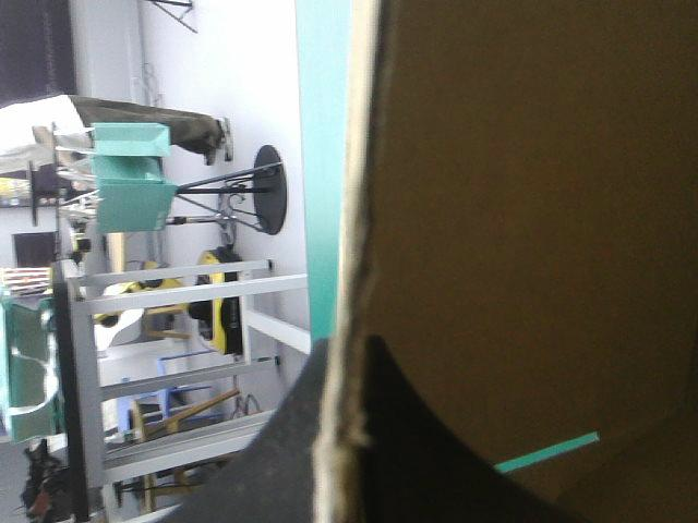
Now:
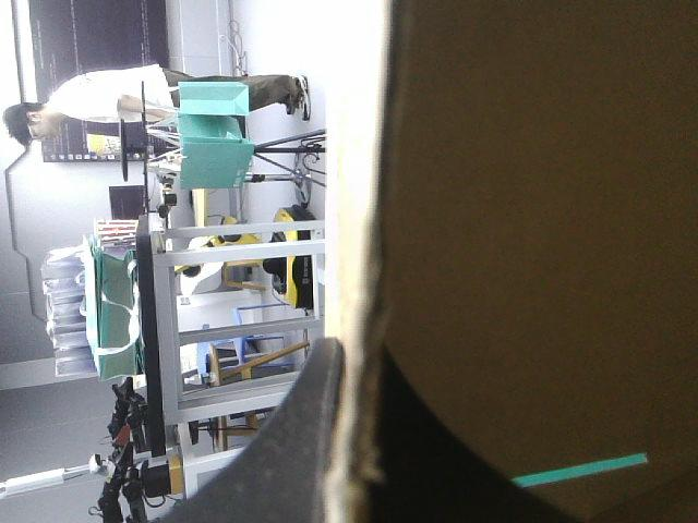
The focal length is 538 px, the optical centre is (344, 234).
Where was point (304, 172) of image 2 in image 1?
[229, 213]
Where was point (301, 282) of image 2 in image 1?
[229, 327]
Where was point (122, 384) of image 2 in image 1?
[36, 447]
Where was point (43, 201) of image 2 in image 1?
out of view
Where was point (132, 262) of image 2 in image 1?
[47, 311]
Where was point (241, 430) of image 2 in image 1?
[171, 488]
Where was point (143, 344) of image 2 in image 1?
[62, 400]
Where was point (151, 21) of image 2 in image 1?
[58, 63]
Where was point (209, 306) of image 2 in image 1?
[128, 359]
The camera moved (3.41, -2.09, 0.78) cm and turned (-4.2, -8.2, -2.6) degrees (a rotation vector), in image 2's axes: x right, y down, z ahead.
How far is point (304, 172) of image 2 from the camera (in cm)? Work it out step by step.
In image 1: (229, 213)
Lens distortion: small
Corrected for the turn = (229, 213) rotated by (4.2, 8.2, 2.6) degrees = (309, 171)
Shift in x = 309 - 304 = 5 px, too small to triangulate
Depth by eye ≈ 386.1 cm
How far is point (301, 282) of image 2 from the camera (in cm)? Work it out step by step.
In image 1: (229, 327)
Lens distortion: small
Corrected for the turn = (229, 327) rotated by (4.2, 8.2, 2.6) degrees = (305, 282)
Shift in x = 305 - 301 = 4 px, too small to triangulate
Depth by eye ≈ 401.3 cm
